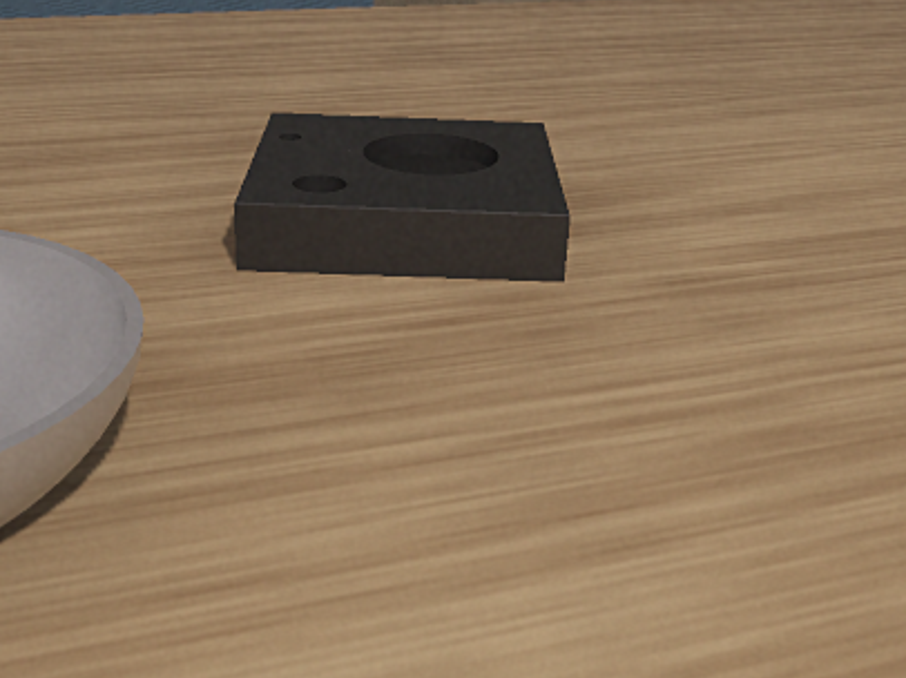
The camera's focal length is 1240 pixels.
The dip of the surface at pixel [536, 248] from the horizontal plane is 90°.
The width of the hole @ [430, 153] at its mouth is 4.1 cm.
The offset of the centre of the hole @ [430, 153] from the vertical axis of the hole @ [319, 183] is 4.4 cm.
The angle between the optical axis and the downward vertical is 64°.
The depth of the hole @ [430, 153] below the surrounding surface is 0.7 cm.
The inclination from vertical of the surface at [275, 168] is 90°.
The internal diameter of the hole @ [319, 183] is 1.5 cm.
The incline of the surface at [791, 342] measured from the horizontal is 0°.
